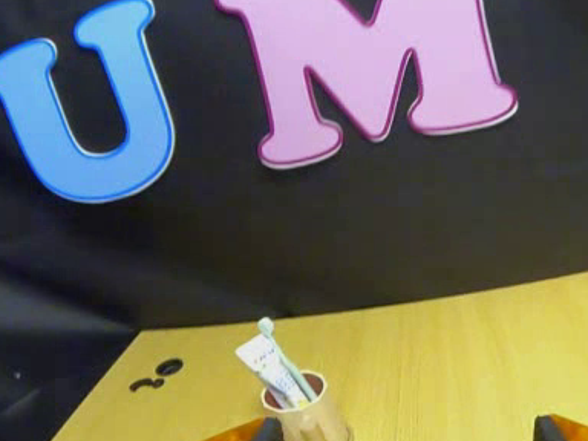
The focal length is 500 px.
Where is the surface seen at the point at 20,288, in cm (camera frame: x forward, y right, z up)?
(86.2, -55.1, -15.1)

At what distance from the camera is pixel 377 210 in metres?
0.695

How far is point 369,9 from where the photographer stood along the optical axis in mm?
554

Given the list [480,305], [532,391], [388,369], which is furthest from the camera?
[480,305]

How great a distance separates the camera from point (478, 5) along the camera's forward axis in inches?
20.78

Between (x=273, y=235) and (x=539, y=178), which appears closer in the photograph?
(x=539, y=178)

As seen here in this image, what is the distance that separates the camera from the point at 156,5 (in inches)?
22.84

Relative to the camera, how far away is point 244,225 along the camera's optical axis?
74.0 cm

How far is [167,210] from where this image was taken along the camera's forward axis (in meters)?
0.743

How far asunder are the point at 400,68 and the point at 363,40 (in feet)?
0.203

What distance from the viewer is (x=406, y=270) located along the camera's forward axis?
74.7cm

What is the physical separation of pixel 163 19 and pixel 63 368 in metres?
0.779

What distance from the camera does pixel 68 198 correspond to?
0.745 meters

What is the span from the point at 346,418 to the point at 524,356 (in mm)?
254

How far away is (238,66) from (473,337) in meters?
0.539

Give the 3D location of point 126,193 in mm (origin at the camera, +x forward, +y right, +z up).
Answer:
(724, -259, 44)

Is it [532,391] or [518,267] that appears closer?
[532,391]

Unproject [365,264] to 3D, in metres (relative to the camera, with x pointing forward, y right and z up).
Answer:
(0.752, 0.109, -0.077)

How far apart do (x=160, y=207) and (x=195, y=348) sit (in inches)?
12.34

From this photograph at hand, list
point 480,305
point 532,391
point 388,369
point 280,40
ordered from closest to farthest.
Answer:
point 532,391
point 280,40
point 388,369
point 480,305

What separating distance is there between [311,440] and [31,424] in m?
0.757

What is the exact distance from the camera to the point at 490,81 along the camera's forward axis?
1.885ft

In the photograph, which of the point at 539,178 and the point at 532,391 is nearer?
the point at 532,391
